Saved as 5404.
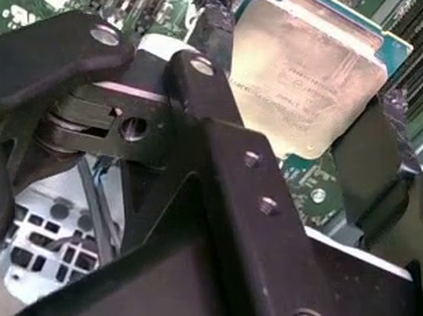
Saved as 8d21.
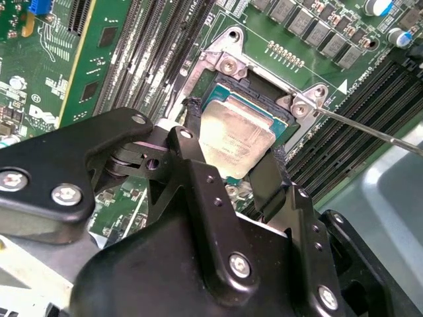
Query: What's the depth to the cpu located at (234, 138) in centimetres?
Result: 14.5
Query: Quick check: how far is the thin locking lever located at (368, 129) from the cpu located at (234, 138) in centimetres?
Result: 6.4
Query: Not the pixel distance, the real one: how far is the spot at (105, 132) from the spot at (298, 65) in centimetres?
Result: 10.2
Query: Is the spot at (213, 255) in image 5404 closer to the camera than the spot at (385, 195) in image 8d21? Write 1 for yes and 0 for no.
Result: 1
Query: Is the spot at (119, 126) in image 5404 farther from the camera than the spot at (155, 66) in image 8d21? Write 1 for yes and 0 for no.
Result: 0
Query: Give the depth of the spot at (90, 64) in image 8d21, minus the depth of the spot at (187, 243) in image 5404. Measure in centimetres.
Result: 4.3
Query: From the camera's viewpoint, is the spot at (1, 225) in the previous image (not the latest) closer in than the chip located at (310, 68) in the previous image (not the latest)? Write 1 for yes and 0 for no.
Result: 1
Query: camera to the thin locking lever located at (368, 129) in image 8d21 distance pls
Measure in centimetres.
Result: 10.9
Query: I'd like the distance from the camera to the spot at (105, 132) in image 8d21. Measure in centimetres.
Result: 8.8
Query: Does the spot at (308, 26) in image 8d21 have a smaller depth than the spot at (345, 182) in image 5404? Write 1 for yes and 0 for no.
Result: 1
